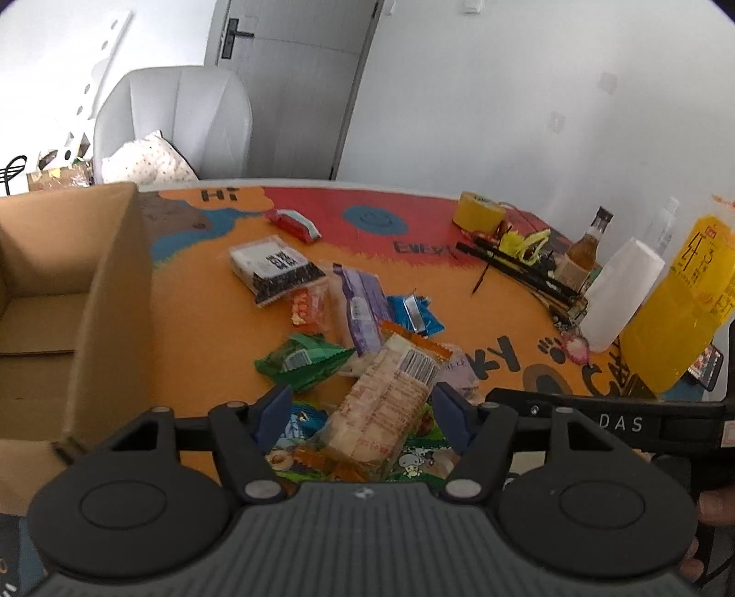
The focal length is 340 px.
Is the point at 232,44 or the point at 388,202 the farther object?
the point at 232,44

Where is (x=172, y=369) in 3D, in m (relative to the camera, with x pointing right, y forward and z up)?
(-0.130, 0.207, -0.042)

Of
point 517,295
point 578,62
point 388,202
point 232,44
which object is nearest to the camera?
point 517,295

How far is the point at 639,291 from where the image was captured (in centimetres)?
29.5

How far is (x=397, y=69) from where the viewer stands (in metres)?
1.308

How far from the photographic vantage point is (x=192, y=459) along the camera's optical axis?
0.538 ft

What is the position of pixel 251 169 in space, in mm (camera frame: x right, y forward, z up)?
(-637, 1789, 799)

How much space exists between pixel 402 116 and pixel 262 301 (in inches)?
54.13

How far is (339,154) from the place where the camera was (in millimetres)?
1922

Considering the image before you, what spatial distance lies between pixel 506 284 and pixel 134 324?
1.347 feet

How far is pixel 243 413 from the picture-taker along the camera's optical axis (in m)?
0.098

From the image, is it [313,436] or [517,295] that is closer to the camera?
[313,436]

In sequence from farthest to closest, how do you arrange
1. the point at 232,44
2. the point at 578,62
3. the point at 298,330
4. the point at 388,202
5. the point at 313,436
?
the point at 232,44
the point at 578,62
the point at 388,202
the point at 298,330
the point at 313,436

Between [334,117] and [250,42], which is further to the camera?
[334,117]

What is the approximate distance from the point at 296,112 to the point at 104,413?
1.938 metres

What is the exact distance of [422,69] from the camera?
1.157 metres

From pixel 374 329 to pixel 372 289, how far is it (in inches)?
2.23

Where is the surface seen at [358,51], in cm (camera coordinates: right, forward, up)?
(-2.1, 151.2, 142.8)

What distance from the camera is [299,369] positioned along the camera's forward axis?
0.196 meters

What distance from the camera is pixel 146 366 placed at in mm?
178

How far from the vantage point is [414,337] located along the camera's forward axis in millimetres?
214

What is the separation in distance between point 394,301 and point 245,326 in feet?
0.421

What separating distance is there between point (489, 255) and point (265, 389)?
1.223 feet
